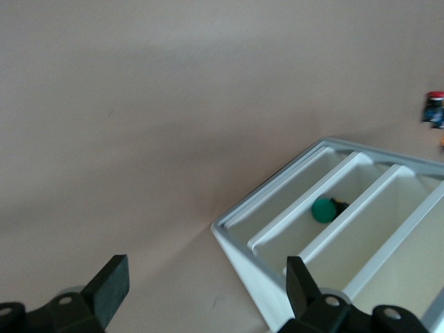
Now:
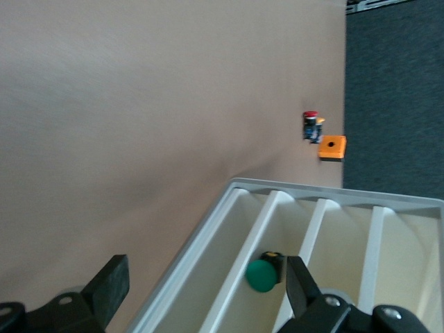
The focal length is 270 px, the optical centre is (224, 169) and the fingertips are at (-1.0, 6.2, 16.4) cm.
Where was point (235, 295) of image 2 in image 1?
[299, 217]
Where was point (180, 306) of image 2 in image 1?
[257, 215]
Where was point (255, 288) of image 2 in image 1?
[316, 218]
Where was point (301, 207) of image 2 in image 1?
[377, 170]
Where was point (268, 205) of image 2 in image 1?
[345, 162]
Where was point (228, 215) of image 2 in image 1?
[311, 164]
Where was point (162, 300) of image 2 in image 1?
[245, 207]
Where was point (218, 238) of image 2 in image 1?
[298, 180]
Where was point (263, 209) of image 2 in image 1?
[339, 164]
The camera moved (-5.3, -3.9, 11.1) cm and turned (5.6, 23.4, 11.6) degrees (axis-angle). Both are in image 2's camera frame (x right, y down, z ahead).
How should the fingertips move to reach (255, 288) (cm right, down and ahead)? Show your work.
Same point in image 1: (316, 218)
Lens distortion: small
Without the rotation = (316, 218) rotated by (-5.6, -23.4, -11.6) degrees = (214, 234)
Disparity in y = 234 - 288 = -54 px
Pixels from centre = 234 - 169 = 65 px
Depth = (focal length * move down - pixels from centre * move ahead) / disparity = (270 * (-3.9) - 65 * 11.1) / (-54) = (-1053 - 721.5) / (-54) = -1774.5 / (-54) = 32.9 cm
Right of the camera = (x - centre x) * depth / focal length = (255 - 224) * 32.9 / 270 = 3.8 cm
Down from the camera = (y - centre y) * depth / focal length = (288 - 169) * 32.9 / 270 = 14.5 cm
Offset = (right, down, depth) - fingertips = (3.8, 14.5, 32.9) - (-1.0, 6.2, 16.4) = (4.8, 8.3, 16.5) cm
If I closed now, would that point be between the fingertips? no
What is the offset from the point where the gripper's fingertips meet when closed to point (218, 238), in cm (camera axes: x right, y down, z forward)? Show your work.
Same point in image 1: (298, 180)
Lens distortion: small
Without the rotation = (298, 180) rotated by (-5.6, -23.4, -11.6) degrees = (190, 202)
Disparity in y = 202 - 238 = -36 px
Pixels from centre = 202 - 169 = 33 px
Depth = (focal length * move down - pixels from centre * move ahead) / disparity = (270 * (-3.9) - 33 * 11.1) / (-36) = (-1053 - 366.3) / (-36) = -1419.3 / (-36) = 39.4 cm
Right of the camera = (x - centre x) * depth / focal length = (218 - 224) * 39.4 / 270 = -0.9 cm
Down from the camera = (y - centre y) * depth / focal length = (238 - 169) * 39.4 / 270 = 10.1 cm
Offset = (right, down, depth) - fingertips = (-0.9, 10.1, 39.4) - (-1.0, 6.2, 16.4) = (0.1, 3.9, 23.0) cm
If I closed now, would that point be between the fingertips? no
